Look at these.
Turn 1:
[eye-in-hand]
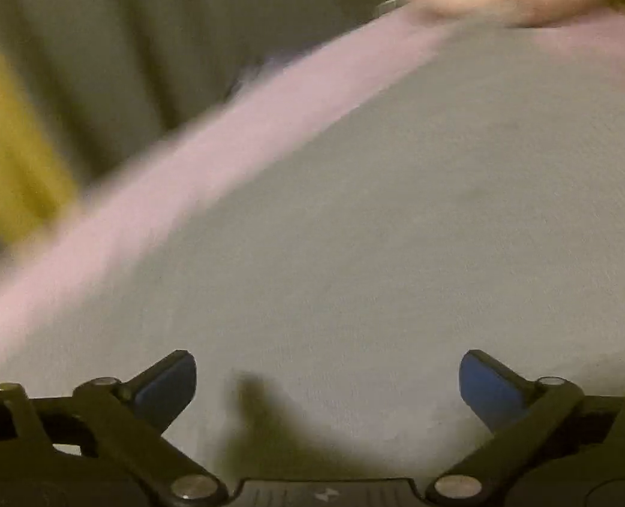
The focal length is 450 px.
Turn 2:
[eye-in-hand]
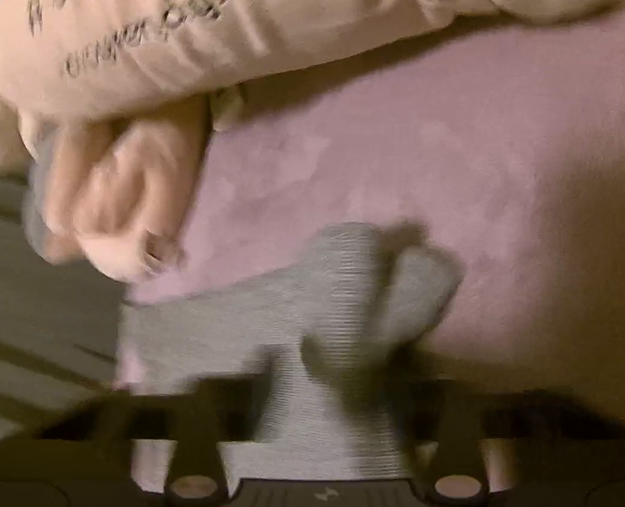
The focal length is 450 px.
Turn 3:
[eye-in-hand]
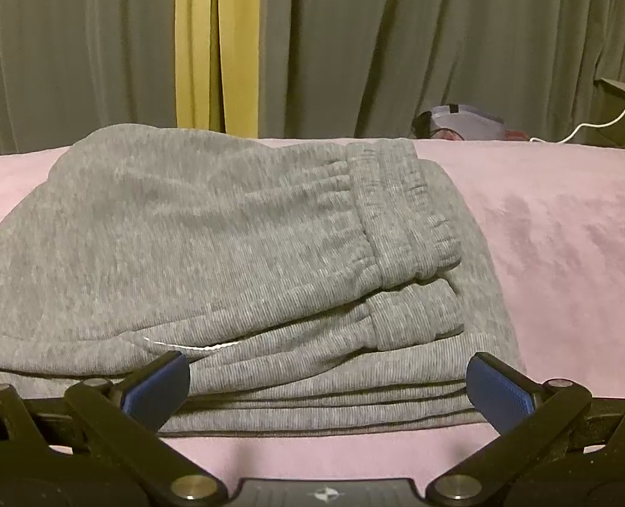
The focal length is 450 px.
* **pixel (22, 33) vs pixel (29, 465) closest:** pixel (29, 465)
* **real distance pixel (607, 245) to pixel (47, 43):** 59.6 inches
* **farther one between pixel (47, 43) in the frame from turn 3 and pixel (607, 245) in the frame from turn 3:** pixel (47, 43) in the frame from turn 3
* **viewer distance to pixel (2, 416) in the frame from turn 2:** 41.0 inches
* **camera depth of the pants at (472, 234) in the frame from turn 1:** 7.6 inches
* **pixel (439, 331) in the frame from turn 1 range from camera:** 6.5 inches
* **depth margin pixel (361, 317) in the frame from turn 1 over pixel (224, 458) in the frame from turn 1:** 1.1 inches
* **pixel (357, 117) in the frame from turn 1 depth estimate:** 13.1 inches
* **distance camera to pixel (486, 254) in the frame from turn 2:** 6.9 inches
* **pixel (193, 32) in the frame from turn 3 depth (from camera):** 46.4 inches
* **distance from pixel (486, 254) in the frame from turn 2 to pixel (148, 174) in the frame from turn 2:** 13.3 inches
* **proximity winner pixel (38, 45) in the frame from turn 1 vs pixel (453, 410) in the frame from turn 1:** pixel (453, 410) in the frame from turn 1
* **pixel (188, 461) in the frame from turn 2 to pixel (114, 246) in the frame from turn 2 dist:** 17.6 inches
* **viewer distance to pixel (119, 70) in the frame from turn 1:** 43.1 inches
